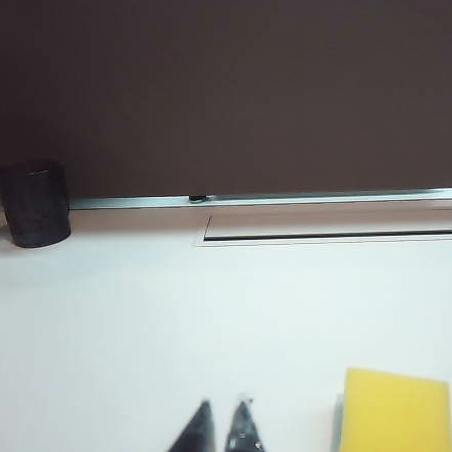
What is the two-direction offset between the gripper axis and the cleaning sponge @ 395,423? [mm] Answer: 81 right / 149 down
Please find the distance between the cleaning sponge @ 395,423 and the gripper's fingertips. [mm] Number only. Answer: 209
